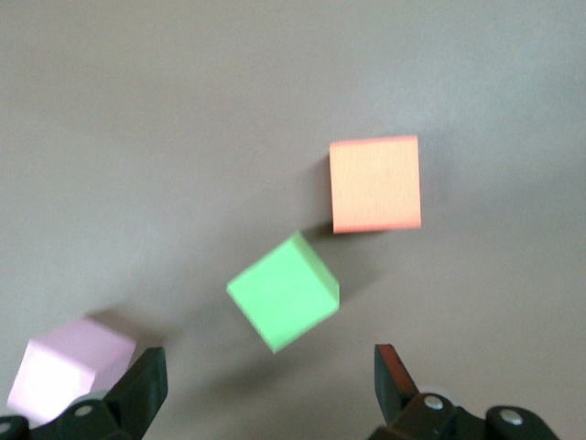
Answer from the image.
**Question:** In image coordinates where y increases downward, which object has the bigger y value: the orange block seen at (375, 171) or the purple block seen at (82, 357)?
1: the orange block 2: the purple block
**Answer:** 2

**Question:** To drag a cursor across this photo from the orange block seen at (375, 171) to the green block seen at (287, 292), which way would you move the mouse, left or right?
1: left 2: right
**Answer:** 1

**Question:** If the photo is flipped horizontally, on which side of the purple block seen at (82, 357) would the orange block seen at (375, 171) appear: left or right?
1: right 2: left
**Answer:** 2

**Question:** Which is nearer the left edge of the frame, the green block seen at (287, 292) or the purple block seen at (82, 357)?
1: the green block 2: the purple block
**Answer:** 2

